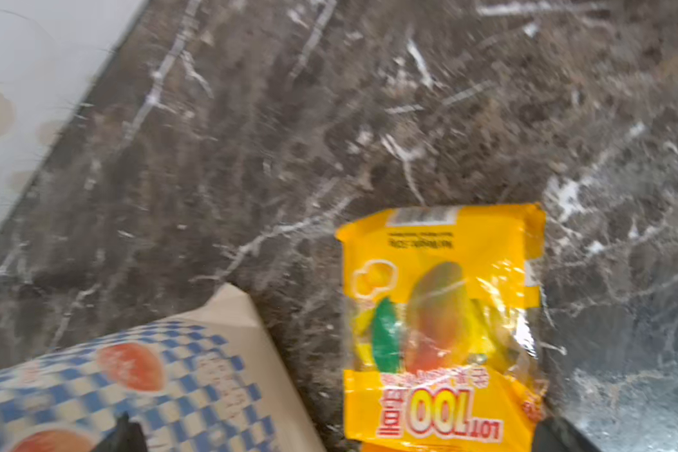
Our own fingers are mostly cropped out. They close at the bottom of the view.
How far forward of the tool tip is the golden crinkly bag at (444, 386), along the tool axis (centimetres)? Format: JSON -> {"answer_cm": 13.1}
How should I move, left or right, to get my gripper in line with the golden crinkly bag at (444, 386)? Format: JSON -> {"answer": "right"}
